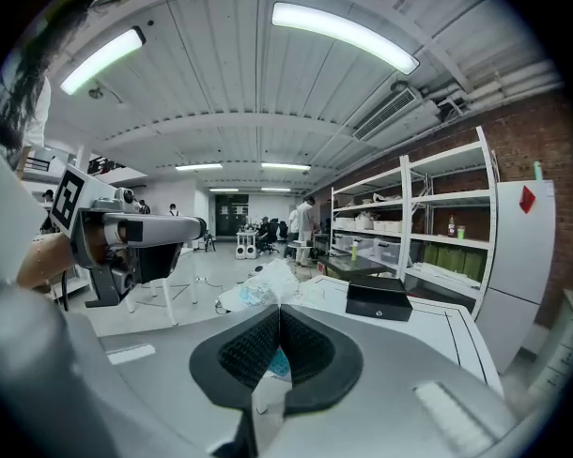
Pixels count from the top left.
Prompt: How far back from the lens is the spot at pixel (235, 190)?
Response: approximately 5.64 m

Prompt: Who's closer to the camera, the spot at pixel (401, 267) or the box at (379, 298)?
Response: the box at (379, 298)

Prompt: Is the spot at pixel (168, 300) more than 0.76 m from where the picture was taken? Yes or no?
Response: yes

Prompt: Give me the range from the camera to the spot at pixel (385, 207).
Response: approximately 2.28 m

